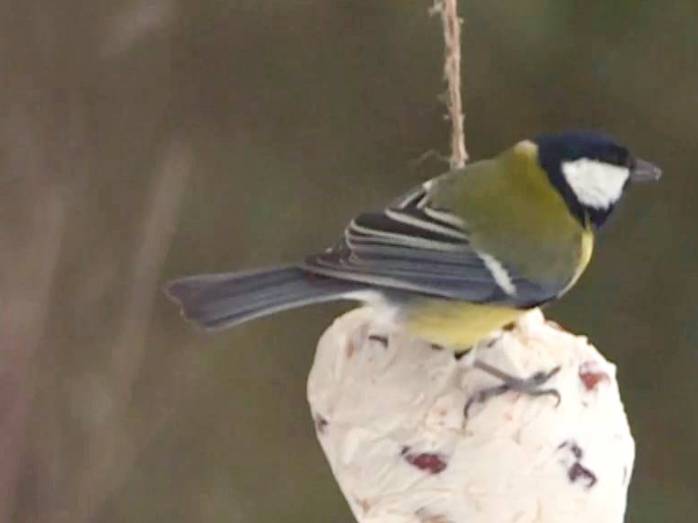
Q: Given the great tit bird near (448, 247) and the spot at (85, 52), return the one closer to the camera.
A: great tit bird near (448, 247)
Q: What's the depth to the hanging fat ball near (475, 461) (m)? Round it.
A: 0.66
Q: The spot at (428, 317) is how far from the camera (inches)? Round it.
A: 26
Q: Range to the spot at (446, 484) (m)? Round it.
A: 0.66
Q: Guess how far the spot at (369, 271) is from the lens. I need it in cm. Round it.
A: 66
